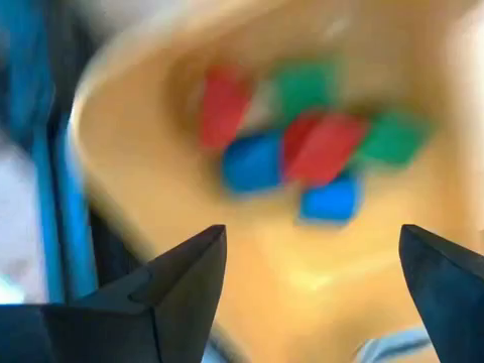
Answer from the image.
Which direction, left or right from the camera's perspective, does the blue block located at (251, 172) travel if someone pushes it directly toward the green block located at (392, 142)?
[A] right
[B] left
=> A
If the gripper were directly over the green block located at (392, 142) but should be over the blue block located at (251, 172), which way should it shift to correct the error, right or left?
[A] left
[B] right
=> A
